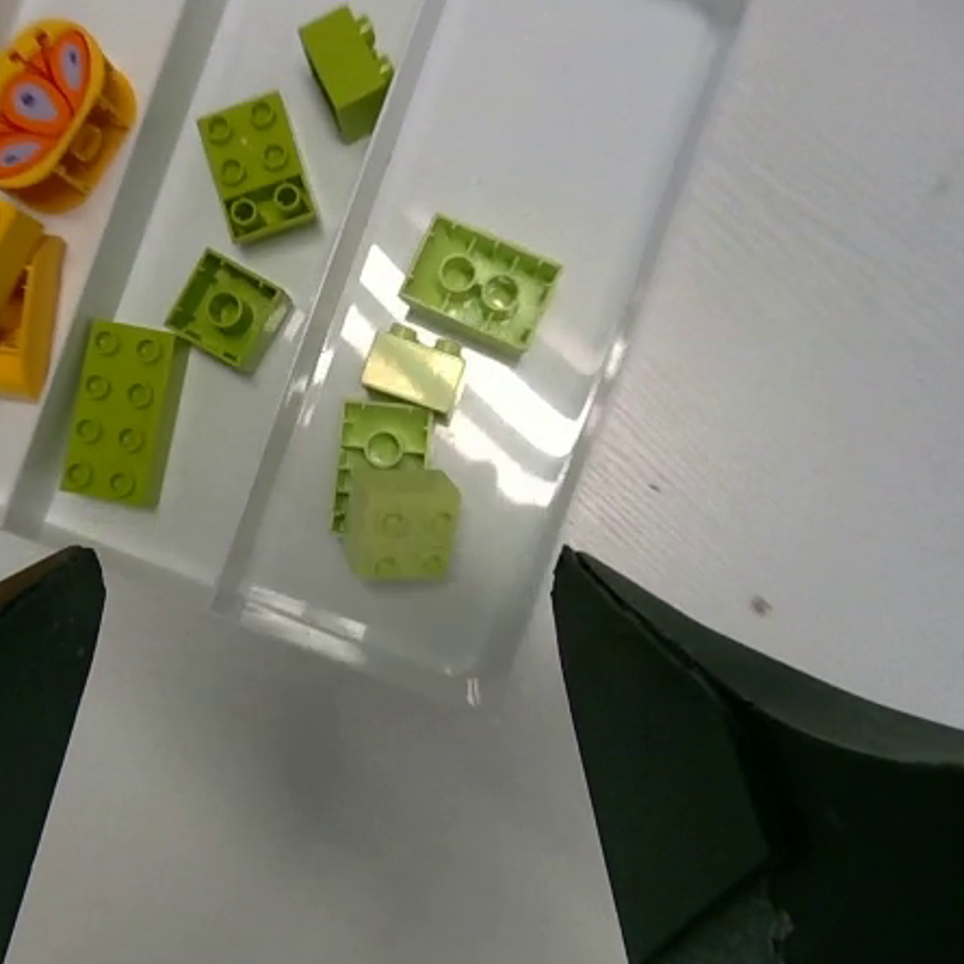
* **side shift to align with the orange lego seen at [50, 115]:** 10.4 centimeters left
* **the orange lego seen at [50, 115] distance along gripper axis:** 20.1 centimeters
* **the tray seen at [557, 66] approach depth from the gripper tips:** 22.9 centimeters
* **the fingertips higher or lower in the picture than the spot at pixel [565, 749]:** higher
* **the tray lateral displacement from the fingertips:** 7.6 centimeters right
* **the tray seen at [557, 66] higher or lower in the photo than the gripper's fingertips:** higher
